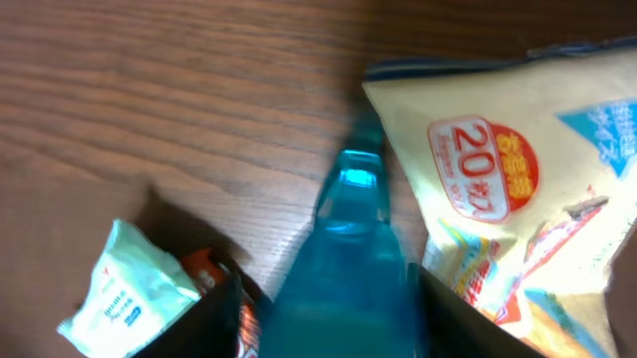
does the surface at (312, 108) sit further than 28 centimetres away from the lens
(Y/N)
N
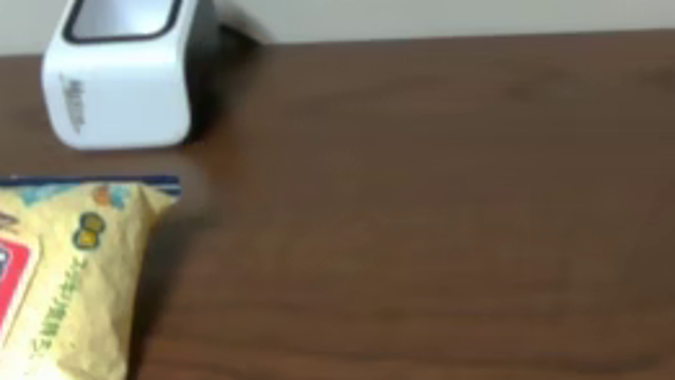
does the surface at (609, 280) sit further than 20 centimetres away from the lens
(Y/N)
Y
